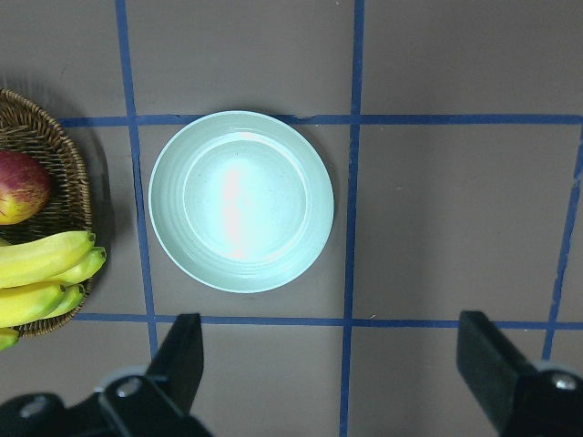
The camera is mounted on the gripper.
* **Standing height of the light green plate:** 2.3 cm
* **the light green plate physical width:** 19.5 cm
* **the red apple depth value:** 42.2 cm
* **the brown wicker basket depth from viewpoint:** 45.2 cm
